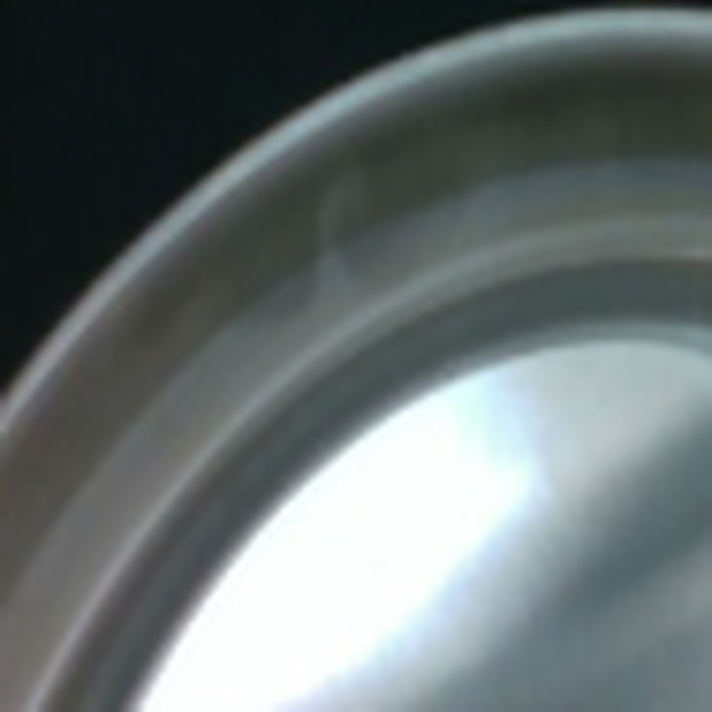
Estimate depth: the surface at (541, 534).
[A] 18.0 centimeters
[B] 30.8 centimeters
[A] 18.0 centimeters

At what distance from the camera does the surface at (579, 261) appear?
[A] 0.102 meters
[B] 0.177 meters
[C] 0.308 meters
[B] 0.177 meters

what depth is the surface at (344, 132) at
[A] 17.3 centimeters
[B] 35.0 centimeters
[A] 17.3 centimeters

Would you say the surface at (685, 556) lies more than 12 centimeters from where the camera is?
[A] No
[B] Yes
[B] Yes

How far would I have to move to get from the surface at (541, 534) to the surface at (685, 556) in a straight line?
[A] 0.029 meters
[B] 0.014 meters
[B] 0.014 meters

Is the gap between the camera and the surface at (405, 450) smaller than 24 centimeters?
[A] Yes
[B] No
[A] Yes

